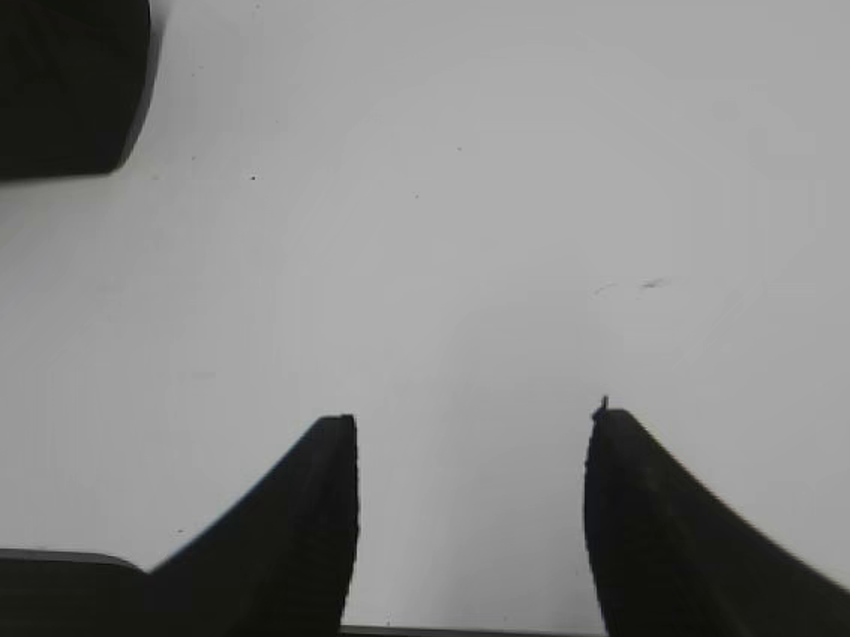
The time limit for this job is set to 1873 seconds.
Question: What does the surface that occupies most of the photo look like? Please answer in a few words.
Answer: A plain, pale grey or white surface with small marks.

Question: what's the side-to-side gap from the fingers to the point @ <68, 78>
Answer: left 22.2cm

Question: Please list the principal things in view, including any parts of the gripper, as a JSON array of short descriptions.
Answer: ["two dark gripper fingers", "pale surface with small marks", "dark object at the upper left", "dark object or area at the lower left"]

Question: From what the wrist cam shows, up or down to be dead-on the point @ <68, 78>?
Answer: up

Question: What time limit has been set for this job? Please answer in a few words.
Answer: 1873 seconds

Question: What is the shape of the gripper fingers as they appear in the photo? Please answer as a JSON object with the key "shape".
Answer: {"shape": "tapered, narrowing towards the tips"}

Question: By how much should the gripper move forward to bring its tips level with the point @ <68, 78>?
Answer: 34.2cm

